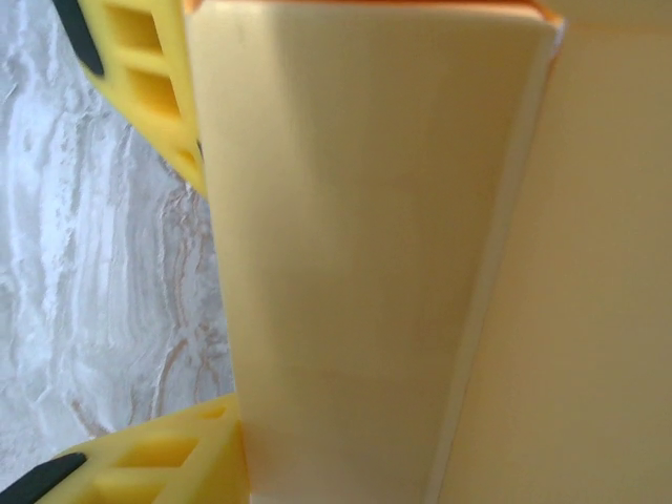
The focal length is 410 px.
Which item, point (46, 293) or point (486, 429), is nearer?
point (486, 429)

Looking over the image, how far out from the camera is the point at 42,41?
0.17m

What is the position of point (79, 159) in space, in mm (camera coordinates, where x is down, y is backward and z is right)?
(-40, -175, -111)

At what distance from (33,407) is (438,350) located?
17.6 centimetres

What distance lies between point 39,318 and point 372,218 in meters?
0.17

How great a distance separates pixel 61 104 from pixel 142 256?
7.2 centimetres

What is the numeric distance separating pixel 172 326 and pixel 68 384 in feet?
0.15

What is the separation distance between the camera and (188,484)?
0.06 metres

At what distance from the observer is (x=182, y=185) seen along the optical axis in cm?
20.2

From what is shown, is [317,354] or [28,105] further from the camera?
[28,105]

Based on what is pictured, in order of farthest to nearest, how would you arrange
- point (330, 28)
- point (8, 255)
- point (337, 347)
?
point (8, 255)
point (337, 347)
point (330, 28)

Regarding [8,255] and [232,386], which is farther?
[232,386]

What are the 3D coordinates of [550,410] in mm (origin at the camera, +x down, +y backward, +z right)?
(21, -55, 29)

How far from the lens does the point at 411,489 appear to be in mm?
75

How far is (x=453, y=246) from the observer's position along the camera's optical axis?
2.06 inches

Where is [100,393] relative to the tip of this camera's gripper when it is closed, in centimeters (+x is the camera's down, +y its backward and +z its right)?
(2.5, -8.2, -10.4)

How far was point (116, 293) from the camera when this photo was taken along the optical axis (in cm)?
18.1

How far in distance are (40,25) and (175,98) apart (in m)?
0.14

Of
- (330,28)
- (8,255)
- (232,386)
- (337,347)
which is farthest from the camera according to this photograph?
(232,386)

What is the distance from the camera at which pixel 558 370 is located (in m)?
0.05

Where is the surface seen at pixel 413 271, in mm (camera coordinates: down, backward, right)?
(3, -55, 10)

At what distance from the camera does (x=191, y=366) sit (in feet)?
0.66

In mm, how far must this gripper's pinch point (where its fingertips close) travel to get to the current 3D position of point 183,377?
131

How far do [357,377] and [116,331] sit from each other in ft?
0.51

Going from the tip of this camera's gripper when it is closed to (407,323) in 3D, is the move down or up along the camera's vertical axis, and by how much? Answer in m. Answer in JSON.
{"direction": "up", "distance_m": 0.025}

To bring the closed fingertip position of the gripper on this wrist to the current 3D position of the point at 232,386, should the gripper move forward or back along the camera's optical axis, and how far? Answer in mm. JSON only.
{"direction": "forward", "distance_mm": 119}

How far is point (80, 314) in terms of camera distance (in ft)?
0.57
